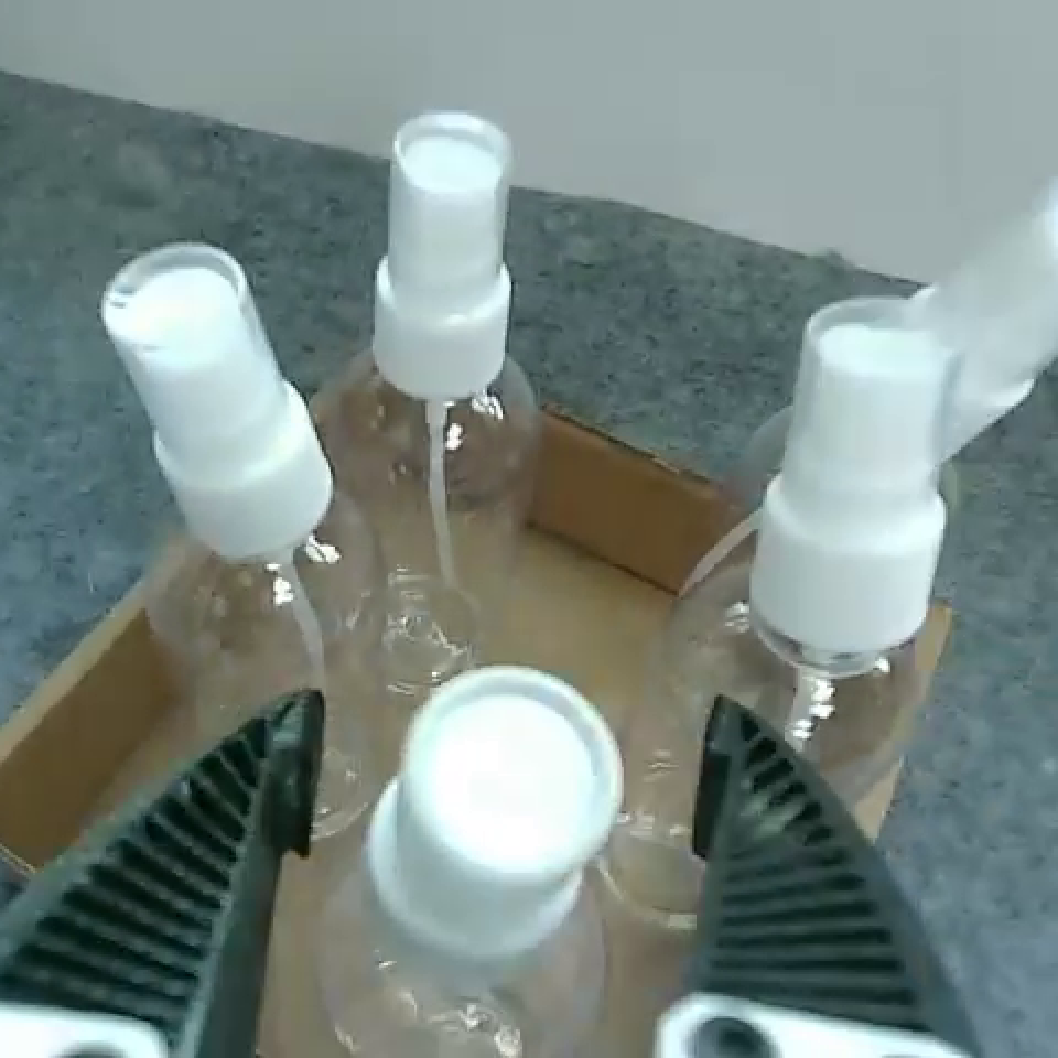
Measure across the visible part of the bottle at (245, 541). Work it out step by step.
True size ≈ 3.4 cm
Opposite edges: (164, 553), (367, 523)
Size in the image = √((367 − 164)² + (553 − 523)²) = 205 px
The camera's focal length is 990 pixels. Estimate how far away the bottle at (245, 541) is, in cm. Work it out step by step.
Distance from the camera = focal length × true size ÷ size in the image = 990 × 3.4 ÷ 205 = 16.4 cm
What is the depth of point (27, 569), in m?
0.268
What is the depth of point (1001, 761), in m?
0.243
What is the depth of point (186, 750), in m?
0.239
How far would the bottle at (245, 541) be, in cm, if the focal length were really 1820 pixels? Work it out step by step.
Distance from the camera = focal length × true size ÷ size in the image = 1820 × 3.4 ÷ 205 = 30.2 cm
